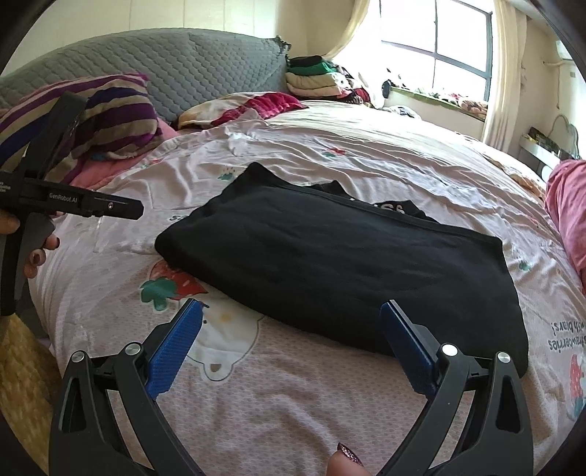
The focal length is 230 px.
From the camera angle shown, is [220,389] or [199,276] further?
[199,276]

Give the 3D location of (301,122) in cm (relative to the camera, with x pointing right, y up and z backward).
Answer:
(4.0, 47.4, -82.2)

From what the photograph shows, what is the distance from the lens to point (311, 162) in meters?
0.44

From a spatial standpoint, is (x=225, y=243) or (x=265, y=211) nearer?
(x=225, y=243)

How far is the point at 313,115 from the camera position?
0.99 metres

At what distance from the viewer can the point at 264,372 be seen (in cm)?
14.5

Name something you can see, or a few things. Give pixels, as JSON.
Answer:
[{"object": "striped pillow", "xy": [102, 113]}, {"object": "woven mat", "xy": [22, 384]}]

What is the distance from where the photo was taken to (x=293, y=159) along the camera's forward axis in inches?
18.55

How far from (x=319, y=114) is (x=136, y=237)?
3.496 feet

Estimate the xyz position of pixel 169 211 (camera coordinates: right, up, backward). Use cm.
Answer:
(-19.8, 4.7, -32.6)

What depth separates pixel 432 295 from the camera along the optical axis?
176 mm

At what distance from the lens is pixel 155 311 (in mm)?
177

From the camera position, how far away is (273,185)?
34.2cm

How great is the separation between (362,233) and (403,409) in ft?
0.64

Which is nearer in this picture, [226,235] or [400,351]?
[400,351]

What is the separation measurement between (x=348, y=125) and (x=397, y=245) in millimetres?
773

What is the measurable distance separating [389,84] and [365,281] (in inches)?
112.89

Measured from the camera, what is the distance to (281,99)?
3.295ft
